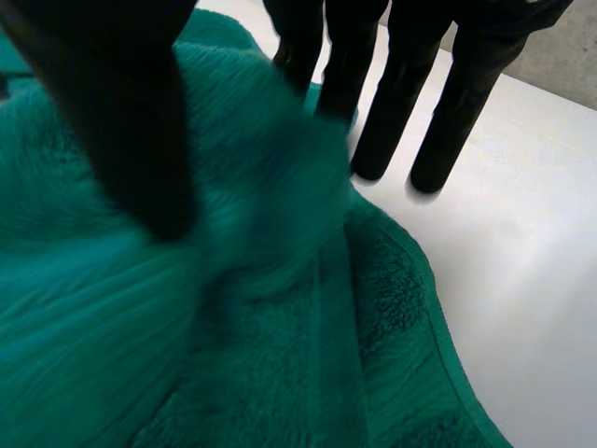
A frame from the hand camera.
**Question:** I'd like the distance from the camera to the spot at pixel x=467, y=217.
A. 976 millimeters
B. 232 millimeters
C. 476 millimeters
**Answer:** B. 232 millimeters

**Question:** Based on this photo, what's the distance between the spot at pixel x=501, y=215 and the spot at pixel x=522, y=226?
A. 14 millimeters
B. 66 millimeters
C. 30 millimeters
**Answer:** A. 14 millimeters

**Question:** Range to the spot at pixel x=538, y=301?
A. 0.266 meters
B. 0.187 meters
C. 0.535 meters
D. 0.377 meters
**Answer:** B. 0.187 meters

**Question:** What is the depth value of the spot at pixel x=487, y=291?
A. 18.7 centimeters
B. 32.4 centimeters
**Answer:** A. 18.7 centimeters

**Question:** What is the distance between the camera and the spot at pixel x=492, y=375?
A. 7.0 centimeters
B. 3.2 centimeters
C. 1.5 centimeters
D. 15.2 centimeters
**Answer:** D. 15.2 centimeters

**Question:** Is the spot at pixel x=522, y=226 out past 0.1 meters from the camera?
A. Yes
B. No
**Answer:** A. Yes

